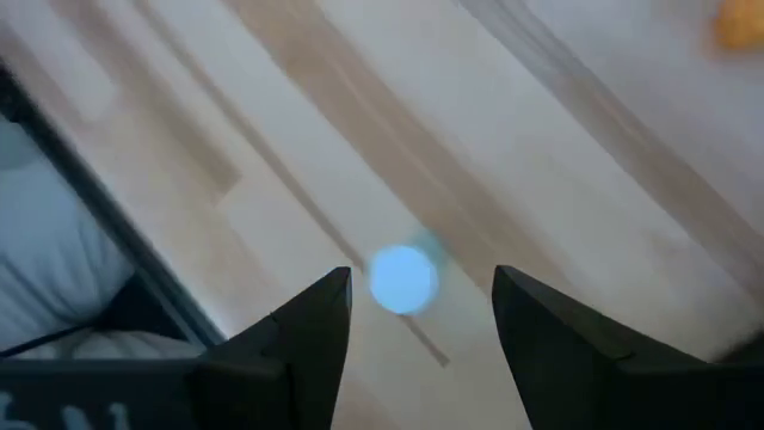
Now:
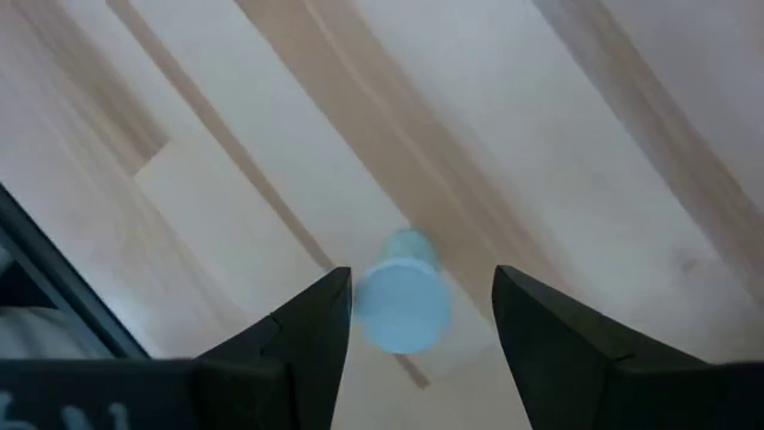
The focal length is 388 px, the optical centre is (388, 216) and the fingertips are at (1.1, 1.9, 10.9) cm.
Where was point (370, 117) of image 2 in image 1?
[387, 145]
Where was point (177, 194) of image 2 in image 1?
[247, 216]
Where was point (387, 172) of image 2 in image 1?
[402, 186]
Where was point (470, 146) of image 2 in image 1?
[467, 162]
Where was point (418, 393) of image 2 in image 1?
[440, 371]
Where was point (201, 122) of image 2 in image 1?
[263, 161]
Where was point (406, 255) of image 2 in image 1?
[419, 249]
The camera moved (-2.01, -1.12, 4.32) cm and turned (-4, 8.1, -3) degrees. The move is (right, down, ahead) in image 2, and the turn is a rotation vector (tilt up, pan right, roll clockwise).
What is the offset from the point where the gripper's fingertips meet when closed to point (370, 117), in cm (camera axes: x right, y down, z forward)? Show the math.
Same point in image 1: (387, 145)
Lens distortion: small
With the camera's turn undone = (387, 145) rotated by (4, -8.1, 3) degrees = (336, 114)
Shift in x = 336 - 370 = -34 px
Pixels from centre = 336 - 388 = -52 px
Depth = (focal length * move right - pixels from centre * move ahead) / shift = (388 * (-2.01) - (-52) * 4.32) / (-34) = (-779.88 - (-224.64)) / (-34) = -555.24 / (-34) = 16.3 cm
Right of the camera = (x - centre x) * depth / focal length = (370 - 388) * 16.3 / 388 = -0.8 cm
Down from the camera = (y - centre y) * depth / focal length = (117 - 216) * 16.3 / 388 = -4.2 cm
From the fingertips = (right, down, depth) - fingertips = (-0.8, -4.2, 16.3) - (1.1, 1.9, 10.9) = (-1.9, -6.1, 5.4) cm
Between the fingers? no
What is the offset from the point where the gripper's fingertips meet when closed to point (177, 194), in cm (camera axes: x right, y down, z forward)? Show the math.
Same point in image 1: (247, 216)
Lens distortion: small, but the shift is too small to rely on once the turn is undone
Estimated depth ≈ 17.2 cm
Right of the camera = (x - centre x) * depth / focal length = (177 - 388) * 17.2 / 388 = -9.4 cm
Down from the camera = (y - centre y) * depth / focal length = (194 - 216) * 17.2 / 388 = -1.0 cm
From the fingertips = (right, down, depth) - fingertips = (-9.4, -1.0, 17.2) - (1.1, 1.9, 10.9) = (-10.5, -2.9, 6.3) cm
Between the fingers? no
